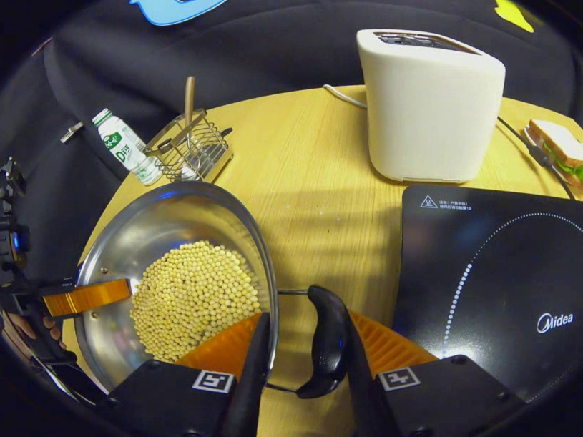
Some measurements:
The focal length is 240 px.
**Question:** what is distance of pixel (366, 156) to the camera
1) 0.57 m 2) 0.40 m 3) 0.27 m
**Answer:** 3)

**Question:** Estimate depth: pixel (238, 345).
1) 0.35 m 2) 0.10 m 3) 0.19 m 4) 0.05 m
**Answer:** 2)

**Question:** Pixel (152, 141) is it farther from camera than pixel (490, 159)?
1) No 2) Yes
**Answer:** 2)

**Question:** Which of these is closer to the viewer: pixel (228, 126) or pixel (427, 174)?
1) pixel (228, 126) 2) pixel (427, 174)
**Answer:** 2)

**Question:** In this picture, how far from the camera is pixel (167, 199)?
1) 0.11 m 2) 0.21 m
**Answer:** 2)

